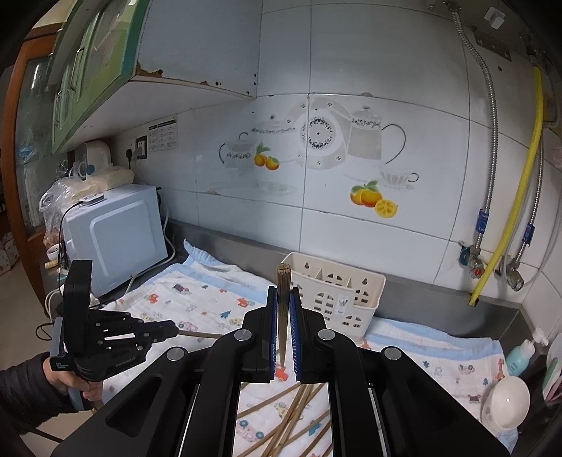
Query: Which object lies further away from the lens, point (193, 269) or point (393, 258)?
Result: Point (193, 269).
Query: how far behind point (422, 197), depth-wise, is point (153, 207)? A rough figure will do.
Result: 9 in.
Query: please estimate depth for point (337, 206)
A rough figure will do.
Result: 17 in.
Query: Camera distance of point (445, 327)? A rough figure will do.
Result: 15 in.
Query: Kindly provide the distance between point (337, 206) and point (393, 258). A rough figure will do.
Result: 7 in.
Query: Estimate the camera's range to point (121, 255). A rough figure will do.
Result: 19 in.
